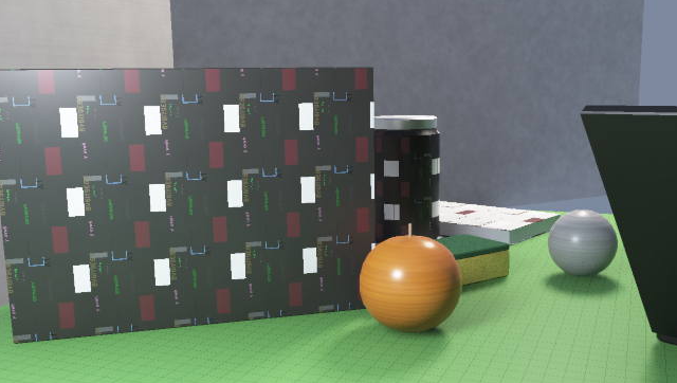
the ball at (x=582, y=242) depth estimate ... 683 millimeters
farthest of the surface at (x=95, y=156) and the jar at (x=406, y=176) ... the jar at (x=406, y=176)
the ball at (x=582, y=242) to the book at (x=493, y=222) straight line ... 227 millimeters
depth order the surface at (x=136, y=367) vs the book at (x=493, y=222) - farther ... the book at (x=493, y=222)
